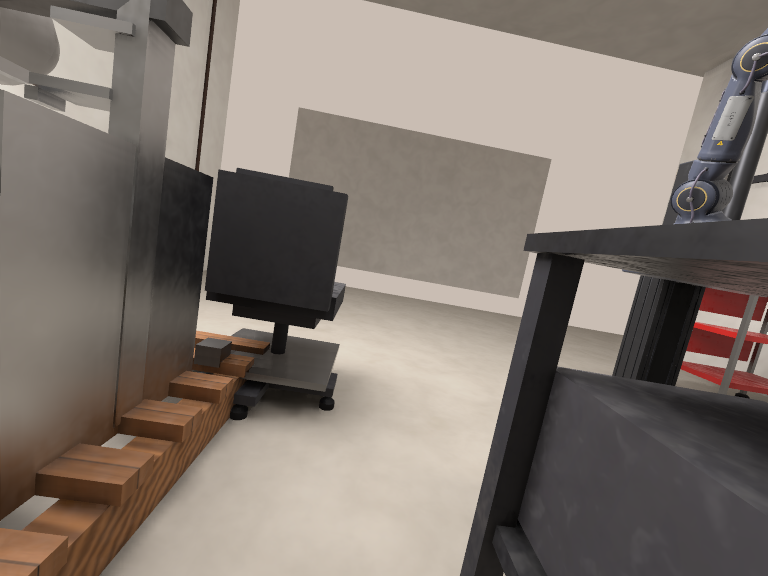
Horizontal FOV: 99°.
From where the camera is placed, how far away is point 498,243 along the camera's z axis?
9209 millimetres

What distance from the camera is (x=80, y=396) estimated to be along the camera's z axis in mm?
742

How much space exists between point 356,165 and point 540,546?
908.7cm

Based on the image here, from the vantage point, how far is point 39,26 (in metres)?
1.00

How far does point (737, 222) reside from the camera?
28.4 centimetres

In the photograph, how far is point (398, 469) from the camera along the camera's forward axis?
1180 mm

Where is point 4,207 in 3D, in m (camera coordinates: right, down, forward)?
(-0.606, -0.129, 0.525)

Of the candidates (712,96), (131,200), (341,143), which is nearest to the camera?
(131,200)

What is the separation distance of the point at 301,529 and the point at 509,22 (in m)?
5.63

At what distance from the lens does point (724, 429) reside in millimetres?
483

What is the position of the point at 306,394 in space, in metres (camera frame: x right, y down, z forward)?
(-0.377, 0.518, 1.601)

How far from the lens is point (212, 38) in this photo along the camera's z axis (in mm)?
3739

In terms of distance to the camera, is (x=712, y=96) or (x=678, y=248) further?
(x=712, y=96)

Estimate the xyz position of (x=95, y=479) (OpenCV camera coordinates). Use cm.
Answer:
(-59.1, 39.2, 67.4)

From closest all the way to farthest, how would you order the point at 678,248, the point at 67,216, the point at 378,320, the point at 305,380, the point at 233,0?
the point at 678,248, the point at 67,216, the point at 305,380, the point at 378,320, the point at 233,0

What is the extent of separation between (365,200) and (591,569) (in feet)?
29.34

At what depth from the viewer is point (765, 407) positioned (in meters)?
0.64

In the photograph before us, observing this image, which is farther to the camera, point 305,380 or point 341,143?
point 341,143

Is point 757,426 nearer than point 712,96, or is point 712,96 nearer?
point 757,426

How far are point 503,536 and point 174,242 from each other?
112.1cm

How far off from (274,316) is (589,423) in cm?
122.0

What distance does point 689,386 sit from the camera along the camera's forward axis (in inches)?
121.83

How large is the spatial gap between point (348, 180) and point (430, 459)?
8446mm
